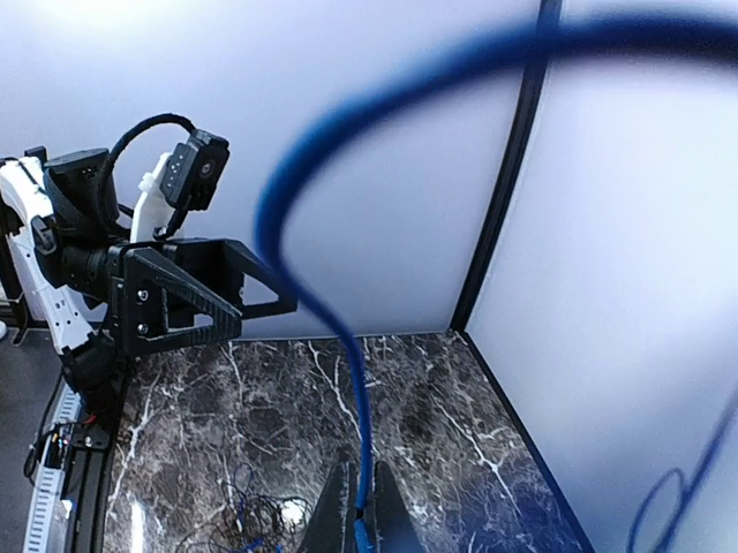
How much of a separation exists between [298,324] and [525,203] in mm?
527

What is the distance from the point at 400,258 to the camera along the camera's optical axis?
2.665ft

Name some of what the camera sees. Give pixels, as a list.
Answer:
- blue cable (364, 427)

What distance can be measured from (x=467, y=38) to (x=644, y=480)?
75.7 centimetres

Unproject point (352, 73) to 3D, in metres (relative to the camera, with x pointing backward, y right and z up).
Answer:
(-0.582, -0.009, 0.330)

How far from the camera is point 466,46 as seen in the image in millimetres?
590

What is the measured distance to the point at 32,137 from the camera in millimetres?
488

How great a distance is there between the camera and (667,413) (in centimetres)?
39.6

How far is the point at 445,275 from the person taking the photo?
2.853 feet

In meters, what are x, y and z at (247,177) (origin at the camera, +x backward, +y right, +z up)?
(-0.641, -0.188, 0.169)

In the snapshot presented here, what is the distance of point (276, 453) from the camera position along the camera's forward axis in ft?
1.867

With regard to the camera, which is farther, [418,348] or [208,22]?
[418,348]

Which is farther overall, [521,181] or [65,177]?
[521,181]

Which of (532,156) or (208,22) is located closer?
(208,22)

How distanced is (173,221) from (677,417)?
0.604 metres

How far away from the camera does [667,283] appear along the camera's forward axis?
414mm

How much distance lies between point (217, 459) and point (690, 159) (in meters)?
0.790

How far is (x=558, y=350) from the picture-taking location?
620 mm
